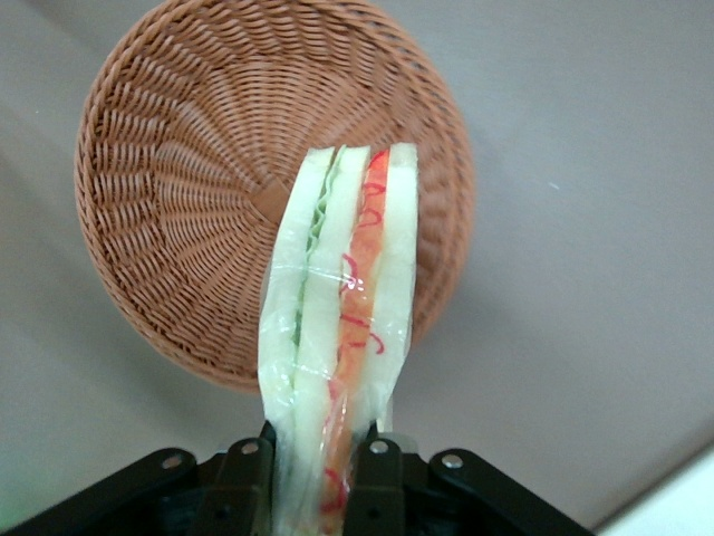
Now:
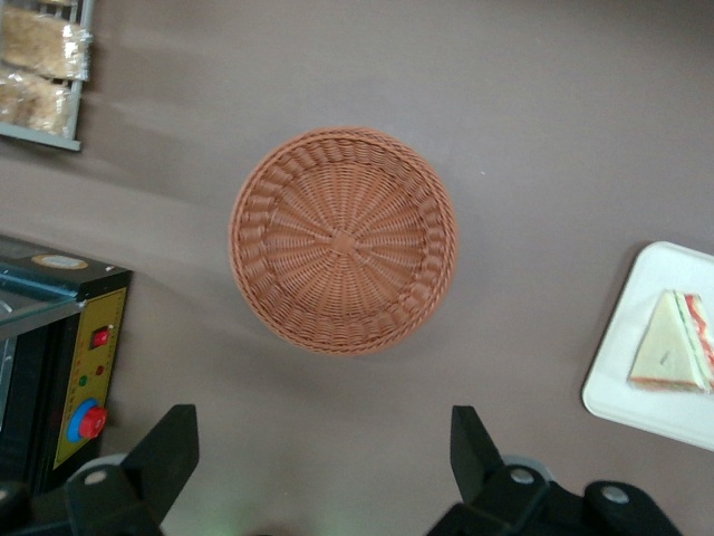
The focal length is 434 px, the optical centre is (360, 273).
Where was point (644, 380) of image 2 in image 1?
out of view
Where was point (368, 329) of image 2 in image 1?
hidden
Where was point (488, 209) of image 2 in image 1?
[532, 249]
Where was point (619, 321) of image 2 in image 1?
[653, 508]
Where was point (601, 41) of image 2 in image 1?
out of view
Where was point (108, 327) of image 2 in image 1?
out of view
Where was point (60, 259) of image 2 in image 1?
out of view
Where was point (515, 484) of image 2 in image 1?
on the gripper
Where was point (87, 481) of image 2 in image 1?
on the gripper
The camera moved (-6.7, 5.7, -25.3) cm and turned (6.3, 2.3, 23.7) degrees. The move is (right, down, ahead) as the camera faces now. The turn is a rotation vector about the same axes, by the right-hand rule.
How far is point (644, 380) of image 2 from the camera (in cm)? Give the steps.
In image 1: out of view, so can't triangulate
Depth by eye ≈ 60.7 cm
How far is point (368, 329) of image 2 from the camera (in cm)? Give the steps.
In image 1: hidden, so can't triangulate
Depth by eye ≈ 59.4 cm
